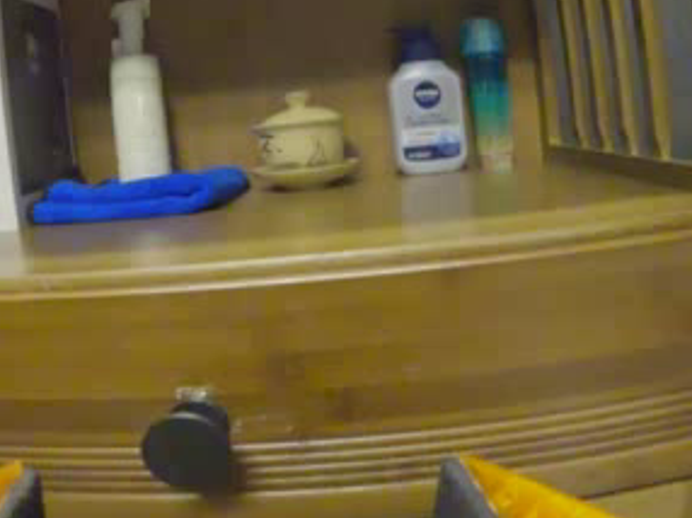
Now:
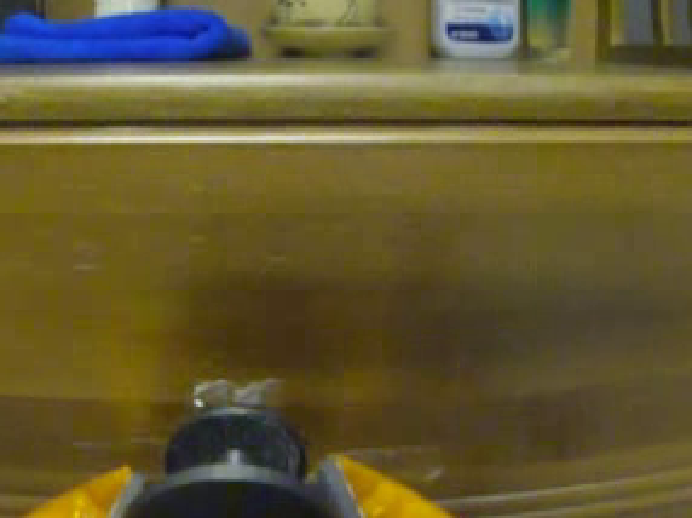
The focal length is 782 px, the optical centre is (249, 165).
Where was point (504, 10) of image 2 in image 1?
[451, 130]
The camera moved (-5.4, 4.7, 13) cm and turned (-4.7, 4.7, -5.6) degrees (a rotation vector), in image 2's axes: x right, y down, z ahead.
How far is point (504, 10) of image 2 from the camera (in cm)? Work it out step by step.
Same point in image 1: (451, 130)
Lens distortion: too large to triangulate
Depth ≈ 50.3 cm
